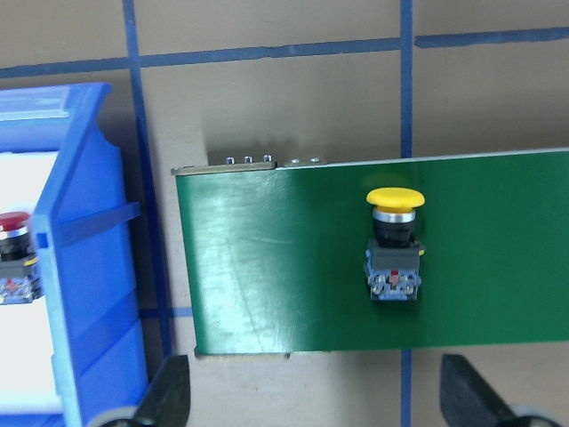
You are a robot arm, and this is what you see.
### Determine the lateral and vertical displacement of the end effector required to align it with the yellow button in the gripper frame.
6.1 centimetres to the right / 5.3 centimetres up

